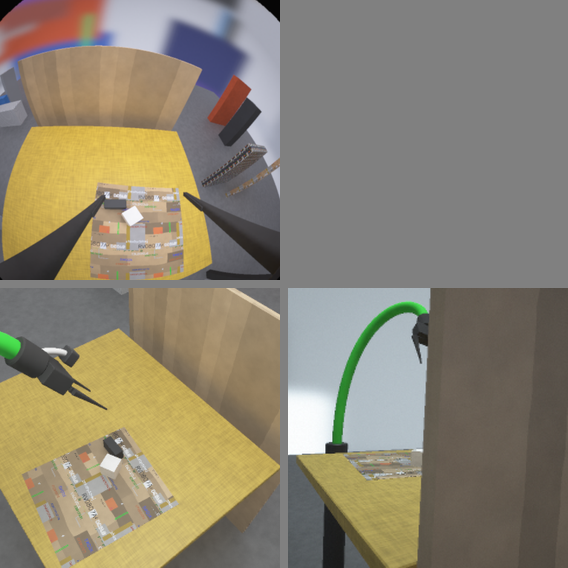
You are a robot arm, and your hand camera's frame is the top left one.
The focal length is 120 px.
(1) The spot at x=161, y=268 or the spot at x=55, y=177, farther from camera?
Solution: The spot at x=55, y=177.
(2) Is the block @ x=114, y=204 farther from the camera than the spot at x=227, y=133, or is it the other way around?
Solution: The spot at x=227, y=133.
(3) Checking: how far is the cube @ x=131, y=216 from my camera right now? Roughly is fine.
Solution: 12in.
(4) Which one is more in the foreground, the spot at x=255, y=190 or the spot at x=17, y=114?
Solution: The spot at x=17, y=114.
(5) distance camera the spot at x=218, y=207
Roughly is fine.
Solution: 44in.
